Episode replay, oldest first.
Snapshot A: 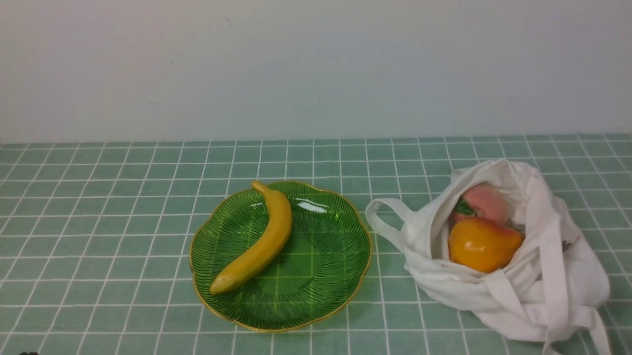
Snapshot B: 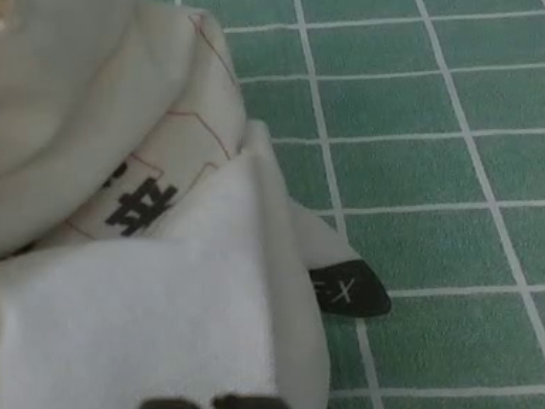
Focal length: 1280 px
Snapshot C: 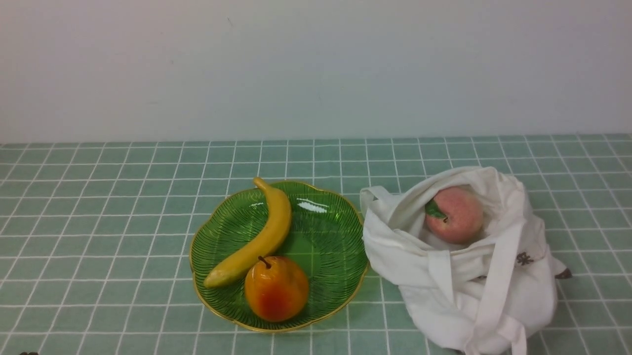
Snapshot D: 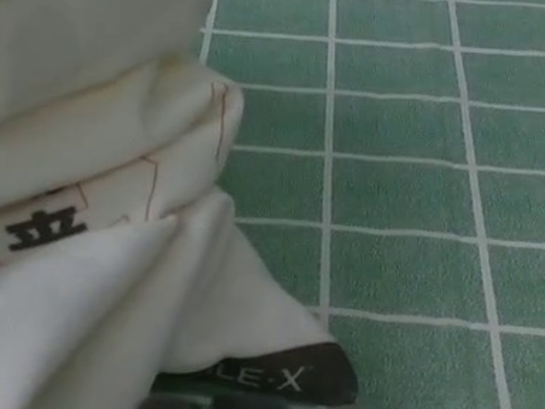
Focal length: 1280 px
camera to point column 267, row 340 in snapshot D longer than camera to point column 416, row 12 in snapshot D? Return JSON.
{"answer": false}
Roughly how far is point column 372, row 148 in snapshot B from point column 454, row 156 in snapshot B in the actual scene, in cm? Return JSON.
{"answer_cm": 2.5}
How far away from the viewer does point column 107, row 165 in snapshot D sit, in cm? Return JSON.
{"answer_cm": 28.4}
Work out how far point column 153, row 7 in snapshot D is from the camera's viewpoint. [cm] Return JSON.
{"answer_cm": 28.5}
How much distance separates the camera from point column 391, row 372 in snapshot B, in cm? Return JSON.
{"answer_cm": 32.3}
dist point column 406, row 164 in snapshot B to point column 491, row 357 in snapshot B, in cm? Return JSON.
{"answer_cm": 8.2}
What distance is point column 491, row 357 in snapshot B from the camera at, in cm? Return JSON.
{"answer_cm": 33.0}
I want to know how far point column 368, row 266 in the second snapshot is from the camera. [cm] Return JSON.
{"answer_cm": 34.3}
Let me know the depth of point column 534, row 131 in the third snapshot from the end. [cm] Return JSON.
{"answer_cm": 40.9}
